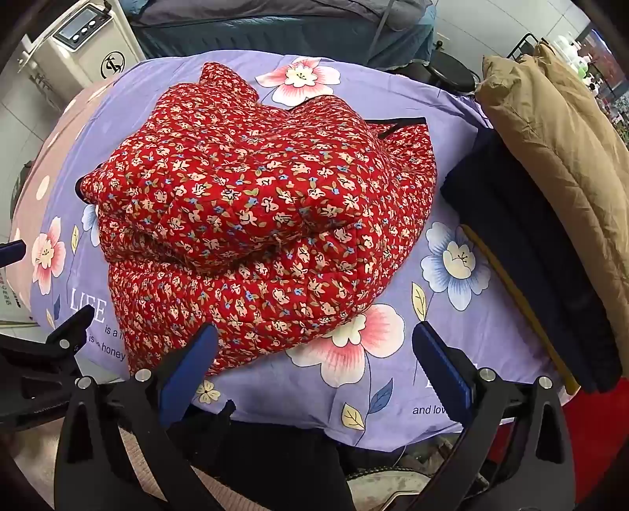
Distance of point x=221, y=311 from the lens? Answer in mm. Digits only.
203
I wonder if point x=336, y=341 is further away from the camera than point x=387, y=235. True or false?
true
Quick check: how far is point x=387, y=235 from point x=235, y=215? Answer in mm. Digits only.
129
the depth at point x=451, y=338? Answer in mm. Digits only.
281
How far back from point x=403, y=251 is point x=279, y=92 along the optical axis? Answer in mm. Digits only.
117
Where along the depth axis is point x=235, y=215, counting from the camera? Answer in mm. Digits only.
159
